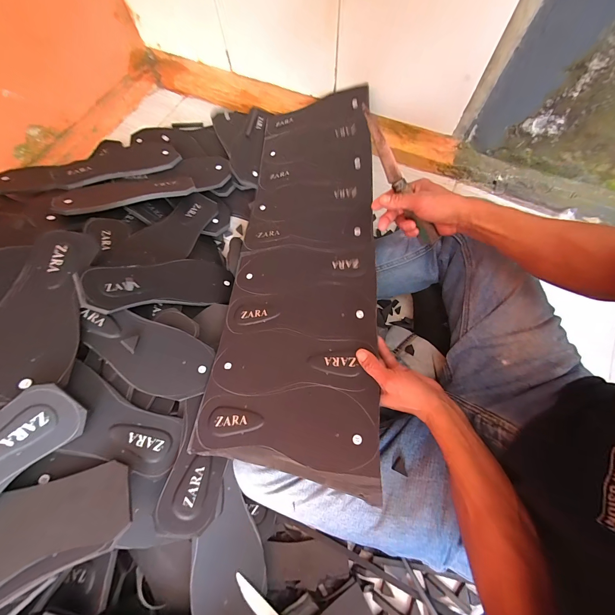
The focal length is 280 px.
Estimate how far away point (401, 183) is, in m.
0.397
